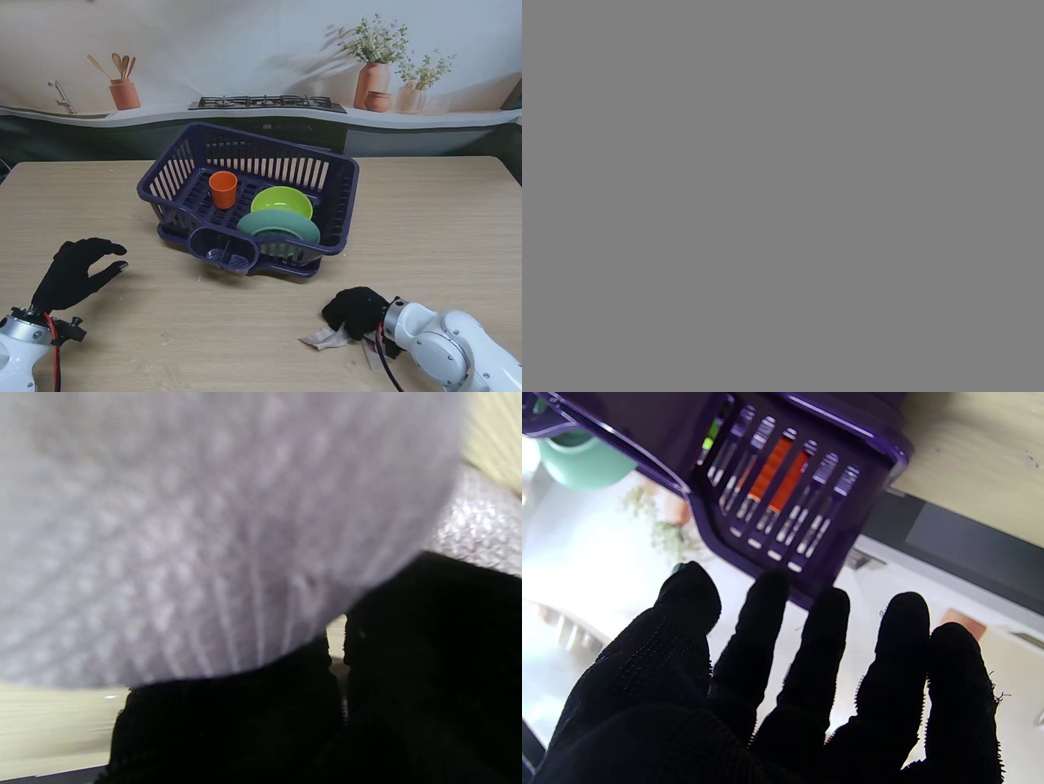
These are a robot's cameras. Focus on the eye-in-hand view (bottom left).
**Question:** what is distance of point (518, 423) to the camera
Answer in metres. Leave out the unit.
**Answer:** 0.075

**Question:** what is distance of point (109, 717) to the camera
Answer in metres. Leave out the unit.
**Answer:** 0.245

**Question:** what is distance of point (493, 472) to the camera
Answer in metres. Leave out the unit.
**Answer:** 0.087

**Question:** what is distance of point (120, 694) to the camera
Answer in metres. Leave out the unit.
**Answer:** 0.203

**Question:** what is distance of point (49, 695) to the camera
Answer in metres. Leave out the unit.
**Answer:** 0.180

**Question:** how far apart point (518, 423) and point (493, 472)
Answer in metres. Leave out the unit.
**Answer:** 0.015

